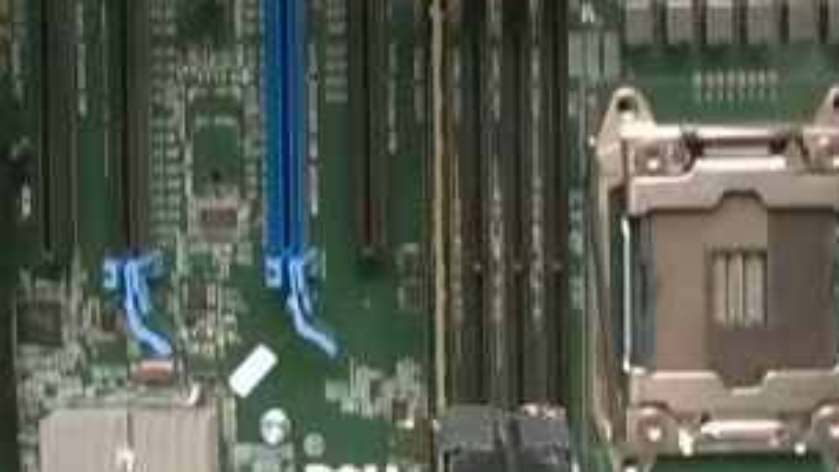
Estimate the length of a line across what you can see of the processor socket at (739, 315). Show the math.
Physical span ≈ 8.4 cm
Edges: (735, 128), (743, 453)
Span in the image = √((743 - 735)² + (453 - 128)²) = 325 px
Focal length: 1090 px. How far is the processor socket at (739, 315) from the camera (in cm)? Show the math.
Depth = focal length · physical span / span in the image = 1090 · 8.4 / 325 = 28.2 cm
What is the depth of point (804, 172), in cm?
27.9
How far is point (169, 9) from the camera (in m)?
0.284
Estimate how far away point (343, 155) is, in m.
0.284
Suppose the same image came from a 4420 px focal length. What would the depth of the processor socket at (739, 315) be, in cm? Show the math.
Depth = focal length · physical span / span in the image = 4420 · 8.4 / 325 = 114.2 cm
